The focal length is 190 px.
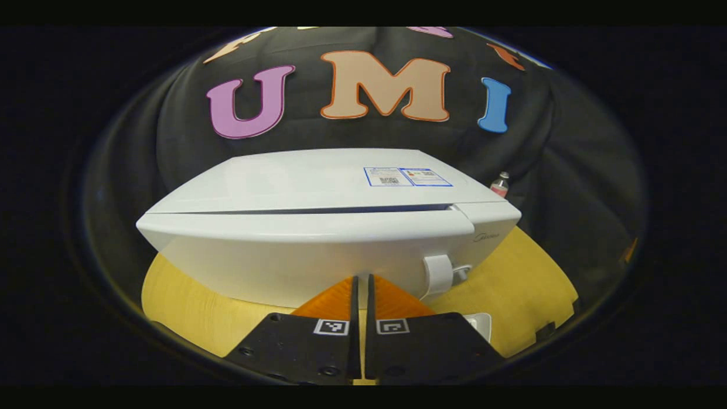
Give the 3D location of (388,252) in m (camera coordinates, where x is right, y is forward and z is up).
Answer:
(0.016, 0.120, -0.036)

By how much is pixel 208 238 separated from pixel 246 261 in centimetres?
3.7

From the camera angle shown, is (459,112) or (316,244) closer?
(316,244)

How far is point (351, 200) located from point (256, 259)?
89 mm

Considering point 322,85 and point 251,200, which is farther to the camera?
point 322,85

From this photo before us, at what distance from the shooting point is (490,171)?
0.54m

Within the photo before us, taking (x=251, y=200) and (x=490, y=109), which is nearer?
(x=251, y=200)

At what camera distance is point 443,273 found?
124 mm

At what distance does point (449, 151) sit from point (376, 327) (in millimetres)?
572

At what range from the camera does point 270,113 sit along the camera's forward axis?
40.3 cm

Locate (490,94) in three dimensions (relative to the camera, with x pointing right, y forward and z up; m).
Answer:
(0.388, 0.373, 0.388)

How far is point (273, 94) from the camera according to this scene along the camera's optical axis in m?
0.37

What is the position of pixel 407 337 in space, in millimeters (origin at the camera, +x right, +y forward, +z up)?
(19, 58, -64)

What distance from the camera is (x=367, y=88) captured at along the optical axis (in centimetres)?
39.1

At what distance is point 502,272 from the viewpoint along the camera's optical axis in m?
0.31

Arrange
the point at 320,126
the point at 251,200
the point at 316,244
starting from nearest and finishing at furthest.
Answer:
the point at 316,244 → the point at 251,200 → the point at 320,126

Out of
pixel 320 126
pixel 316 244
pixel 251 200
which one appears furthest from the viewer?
pixel 320 126

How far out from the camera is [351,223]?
0.12 m

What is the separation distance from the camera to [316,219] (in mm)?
117

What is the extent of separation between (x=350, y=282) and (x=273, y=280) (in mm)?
78

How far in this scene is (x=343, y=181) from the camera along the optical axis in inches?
6.79

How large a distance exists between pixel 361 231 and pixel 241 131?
1.765 feet

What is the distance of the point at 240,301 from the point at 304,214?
290 millimetres
